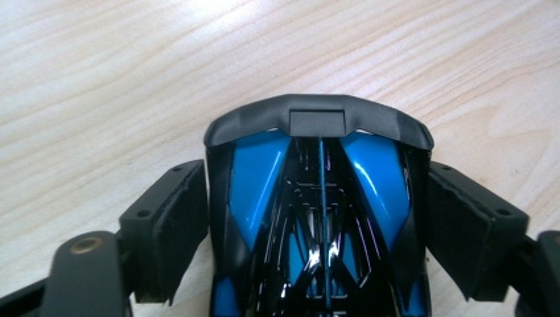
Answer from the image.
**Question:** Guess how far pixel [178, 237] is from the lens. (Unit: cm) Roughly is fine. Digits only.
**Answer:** 7

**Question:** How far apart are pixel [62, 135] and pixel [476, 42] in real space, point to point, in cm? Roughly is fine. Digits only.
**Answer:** 20

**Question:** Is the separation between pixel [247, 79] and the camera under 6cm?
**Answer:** no

